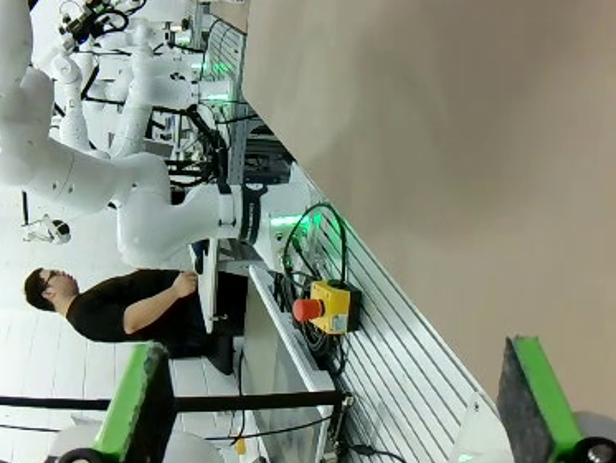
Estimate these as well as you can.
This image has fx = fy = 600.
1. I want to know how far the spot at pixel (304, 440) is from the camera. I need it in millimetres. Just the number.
1115
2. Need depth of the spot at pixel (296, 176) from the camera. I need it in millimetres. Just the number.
1262
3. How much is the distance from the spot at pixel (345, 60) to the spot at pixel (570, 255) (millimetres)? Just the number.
434
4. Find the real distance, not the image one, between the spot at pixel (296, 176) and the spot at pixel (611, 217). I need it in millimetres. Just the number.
986
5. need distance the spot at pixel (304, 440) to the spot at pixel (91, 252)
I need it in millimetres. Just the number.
3432
